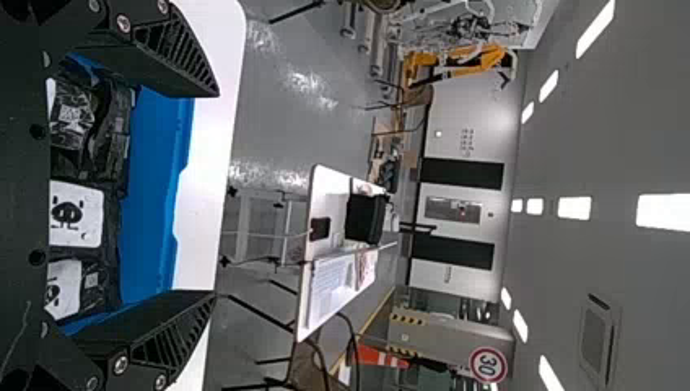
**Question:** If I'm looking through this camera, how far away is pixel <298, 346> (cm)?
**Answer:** 191.0

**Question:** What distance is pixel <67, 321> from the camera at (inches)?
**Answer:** 13.5

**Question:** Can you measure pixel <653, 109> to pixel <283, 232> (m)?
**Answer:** 3.464

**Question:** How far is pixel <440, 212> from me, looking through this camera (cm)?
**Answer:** 895.2

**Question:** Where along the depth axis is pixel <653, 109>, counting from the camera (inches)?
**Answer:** 124.9

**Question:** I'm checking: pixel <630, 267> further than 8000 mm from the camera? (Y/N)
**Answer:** N

